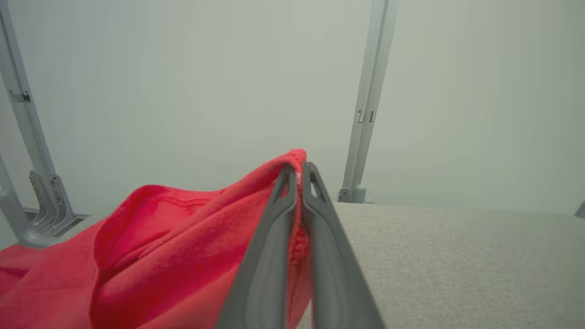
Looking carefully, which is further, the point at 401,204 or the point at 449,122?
the point at 401,204

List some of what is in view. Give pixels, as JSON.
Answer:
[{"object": "garment", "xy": [159, 256]}]

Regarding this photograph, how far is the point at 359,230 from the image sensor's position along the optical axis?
1.187 feet

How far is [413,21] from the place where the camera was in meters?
0.59

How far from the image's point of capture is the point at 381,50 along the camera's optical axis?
0.61 m

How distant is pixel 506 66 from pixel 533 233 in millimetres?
503

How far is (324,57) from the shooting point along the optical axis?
607 millimetres

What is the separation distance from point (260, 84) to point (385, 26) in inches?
14.58

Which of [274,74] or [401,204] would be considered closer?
[274,74]

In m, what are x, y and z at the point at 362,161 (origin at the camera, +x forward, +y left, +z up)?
(0.738, -0.230, -0.016)

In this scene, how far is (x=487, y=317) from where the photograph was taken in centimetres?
23.5

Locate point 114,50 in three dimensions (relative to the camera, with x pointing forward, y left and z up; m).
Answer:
(0.586, 0.486, 0.290)

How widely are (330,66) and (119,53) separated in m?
0.58

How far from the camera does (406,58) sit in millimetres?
621

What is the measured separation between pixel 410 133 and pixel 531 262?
0.45m

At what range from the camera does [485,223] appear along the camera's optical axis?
412mm

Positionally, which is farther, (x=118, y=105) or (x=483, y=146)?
(x=483, y=146)

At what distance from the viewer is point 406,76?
638mm
